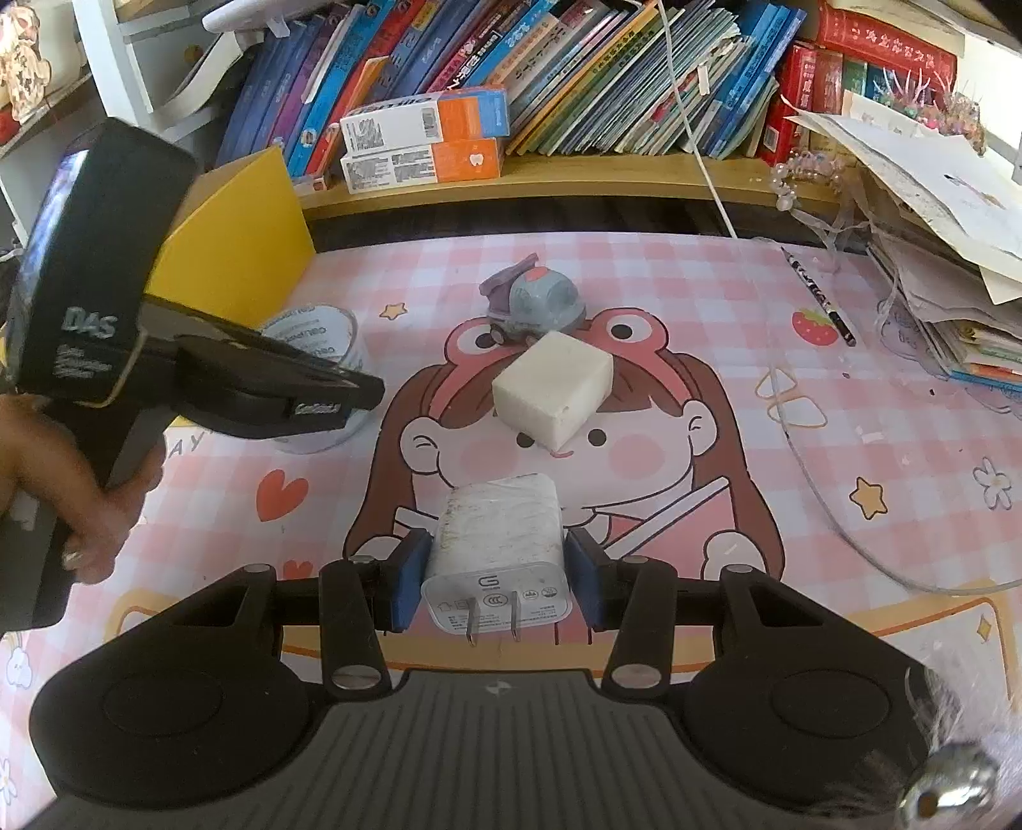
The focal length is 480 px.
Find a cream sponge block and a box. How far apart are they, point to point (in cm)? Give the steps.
Cream sponge block: pixel (548, 393), depth ≈ 23.2 cm
Box: pixel (477, 110), depth ≈ 33.8 cm
Offset in the image plane ≈ 25.1 cm
Depth offset = 33.8 − 23.2 = 10.6 cm
Distance = √(offset in the image plane² + depth offset²) = √(25.1² + 10.6²) = 27.2 cm
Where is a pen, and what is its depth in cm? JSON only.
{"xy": [796, 266], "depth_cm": 32.5}
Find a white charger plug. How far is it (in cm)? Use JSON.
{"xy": [495, 572], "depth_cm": 12.0}
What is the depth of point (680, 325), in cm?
29.5
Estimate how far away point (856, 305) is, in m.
0.293
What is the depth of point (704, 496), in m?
0.215
